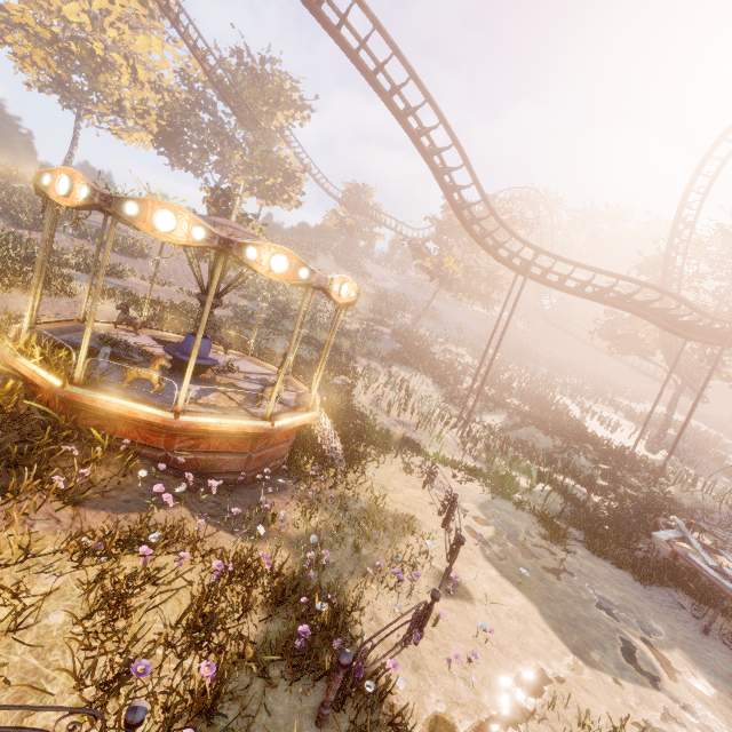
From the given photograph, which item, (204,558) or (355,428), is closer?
(204,558)

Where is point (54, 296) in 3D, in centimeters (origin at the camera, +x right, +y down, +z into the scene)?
(-1207, -268, 1417)

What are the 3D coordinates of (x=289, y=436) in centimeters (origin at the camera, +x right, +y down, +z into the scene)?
(-212, 196, 1020)

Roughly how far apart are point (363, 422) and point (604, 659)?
1077 centimetres

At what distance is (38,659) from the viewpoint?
11.9 feet

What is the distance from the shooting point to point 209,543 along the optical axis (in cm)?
640

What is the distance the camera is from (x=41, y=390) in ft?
25.0

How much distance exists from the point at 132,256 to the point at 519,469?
1189 inches

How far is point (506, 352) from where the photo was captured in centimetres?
4659

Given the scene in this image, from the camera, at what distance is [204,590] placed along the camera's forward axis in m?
5.05

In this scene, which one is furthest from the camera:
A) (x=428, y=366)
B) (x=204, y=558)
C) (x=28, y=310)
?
(x=428, y=366)

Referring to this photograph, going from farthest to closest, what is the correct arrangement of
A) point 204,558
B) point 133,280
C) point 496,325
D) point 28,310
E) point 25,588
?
point 133,280, point 496,325, point 28,310, point 204,558, point 25,588

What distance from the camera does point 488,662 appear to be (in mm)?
5824

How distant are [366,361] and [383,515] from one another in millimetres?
17043

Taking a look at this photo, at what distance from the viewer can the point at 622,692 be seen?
6223 millimetres

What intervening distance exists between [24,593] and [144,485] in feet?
9.11

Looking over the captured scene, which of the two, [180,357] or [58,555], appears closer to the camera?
[58,555]

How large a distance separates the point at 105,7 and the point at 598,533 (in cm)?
5259

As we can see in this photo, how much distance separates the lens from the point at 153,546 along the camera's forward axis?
5.39m

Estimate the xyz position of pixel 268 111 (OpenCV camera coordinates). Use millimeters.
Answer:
(-9761, -25401, 36531)

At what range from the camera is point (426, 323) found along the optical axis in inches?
1873

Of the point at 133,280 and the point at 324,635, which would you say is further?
the point at 133,280

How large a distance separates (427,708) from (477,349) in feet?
136
